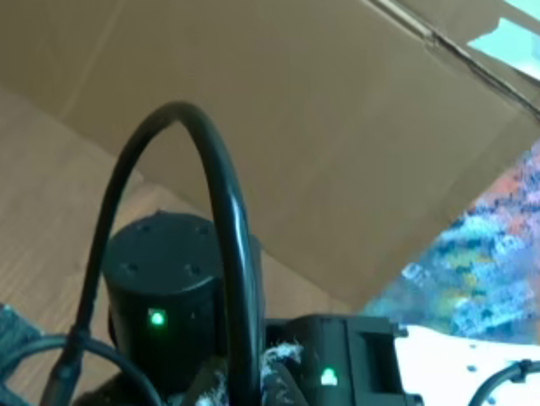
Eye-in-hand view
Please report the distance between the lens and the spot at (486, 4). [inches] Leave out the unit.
29.6
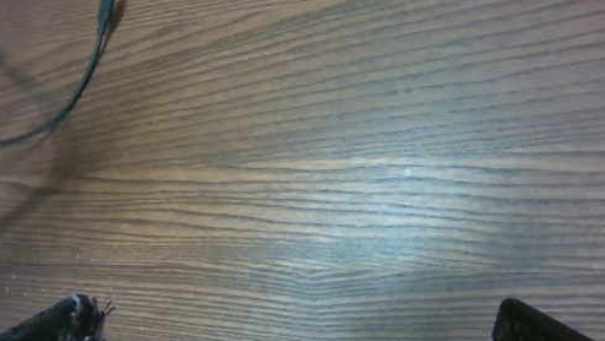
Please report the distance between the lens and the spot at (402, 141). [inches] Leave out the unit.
10.2
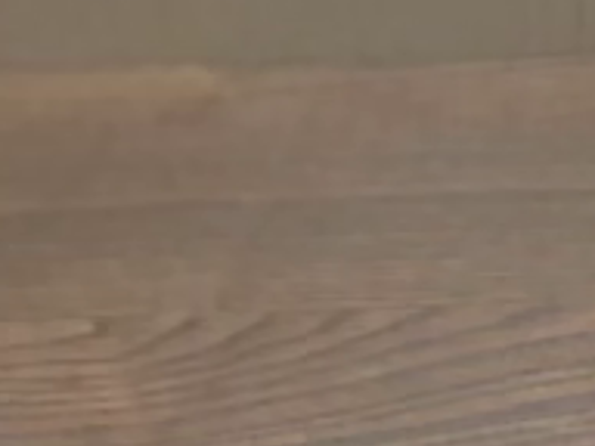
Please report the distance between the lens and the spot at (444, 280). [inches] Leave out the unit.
16.6
